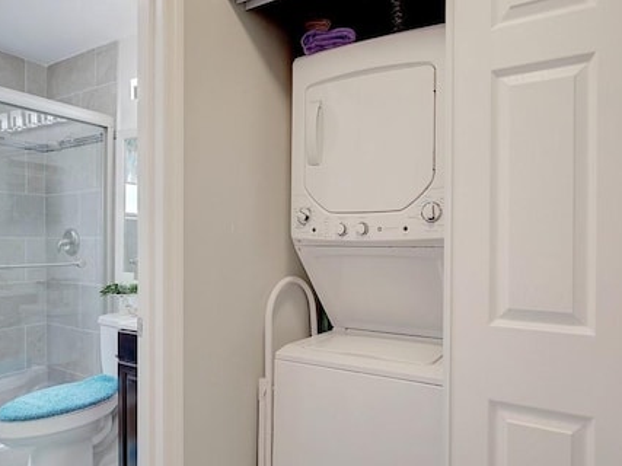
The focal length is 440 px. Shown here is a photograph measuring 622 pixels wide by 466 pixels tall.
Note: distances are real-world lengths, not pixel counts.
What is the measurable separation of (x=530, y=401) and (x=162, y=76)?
1295 mm

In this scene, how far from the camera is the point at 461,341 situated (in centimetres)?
106

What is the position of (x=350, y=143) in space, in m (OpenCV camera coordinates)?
(0.14, -0.31, 1.51)

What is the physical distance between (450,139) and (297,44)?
102 centimetres

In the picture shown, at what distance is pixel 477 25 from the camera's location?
1.04 m

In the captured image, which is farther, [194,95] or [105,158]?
[105,158]

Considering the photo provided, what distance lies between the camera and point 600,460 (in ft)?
2.89

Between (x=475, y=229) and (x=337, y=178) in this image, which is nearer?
(x=475, y=229)

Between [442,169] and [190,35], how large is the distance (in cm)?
86

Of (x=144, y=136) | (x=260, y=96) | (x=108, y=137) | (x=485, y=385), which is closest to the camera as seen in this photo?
(x=485, y=385)

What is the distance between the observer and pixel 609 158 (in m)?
0.88

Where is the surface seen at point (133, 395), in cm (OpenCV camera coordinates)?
(-80, 74, 211)

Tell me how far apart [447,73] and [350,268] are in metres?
0.77

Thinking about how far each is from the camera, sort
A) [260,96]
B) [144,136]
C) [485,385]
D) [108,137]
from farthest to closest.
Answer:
[108,137] → [260,96] → [144,136] → [485,385]

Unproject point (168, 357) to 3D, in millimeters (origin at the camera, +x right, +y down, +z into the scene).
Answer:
(-405, 362, 1330)

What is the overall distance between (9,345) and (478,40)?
3155mm

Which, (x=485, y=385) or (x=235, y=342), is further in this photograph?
(x=235, y=342)

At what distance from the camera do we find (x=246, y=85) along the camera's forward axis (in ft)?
5.19

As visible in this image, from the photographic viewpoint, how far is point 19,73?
3.20 metres

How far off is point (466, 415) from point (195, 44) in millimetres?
1315

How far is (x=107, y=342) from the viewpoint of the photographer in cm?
246

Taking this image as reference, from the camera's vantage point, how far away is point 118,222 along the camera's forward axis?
113 inches

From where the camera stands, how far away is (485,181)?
3.36ft
